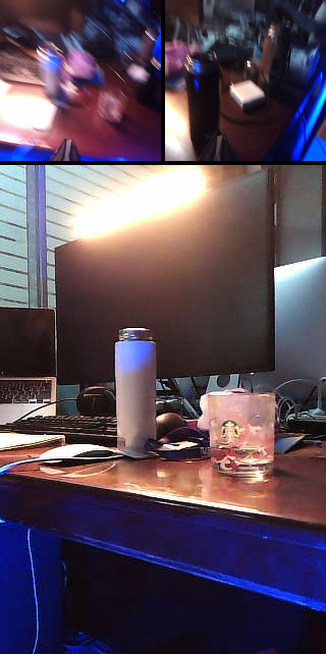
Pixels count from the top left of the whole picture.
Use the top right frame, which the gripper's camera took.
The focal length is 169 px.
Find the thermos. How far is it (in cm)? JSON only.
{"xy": [203, 97], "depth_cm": 30.5}
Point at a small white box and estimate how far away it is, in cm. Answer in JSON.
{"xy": [247, 93], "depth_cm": 48.5}
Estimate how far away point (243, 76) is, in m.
0.625
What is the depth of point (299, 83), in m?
0.587
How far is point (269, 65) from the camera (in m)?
0.497
